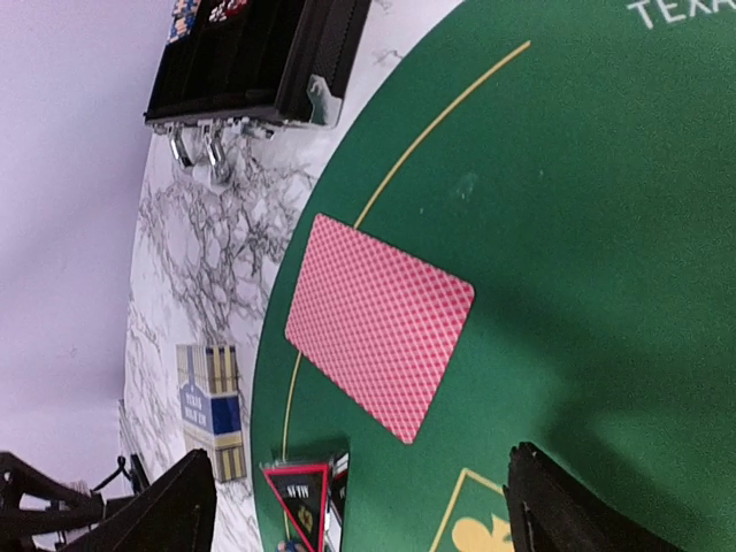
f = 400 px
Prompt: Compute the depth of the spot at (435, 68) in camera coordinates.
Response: Maybe 13.5 cm.

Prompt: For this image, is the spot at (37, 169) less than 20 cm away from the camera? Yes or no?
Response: no

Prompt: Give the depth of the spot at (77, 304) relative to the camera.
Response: Approximately 48.9 cm.

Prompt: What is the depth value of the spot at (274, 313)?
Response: The camera is 20.4 cm from the spot at (274, 313).

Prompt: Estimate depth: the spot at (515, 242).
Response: 11.2 cm from the camera.

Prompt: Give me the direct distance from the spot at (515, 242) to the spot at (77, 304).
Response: Somewhere around 60.3 cm.

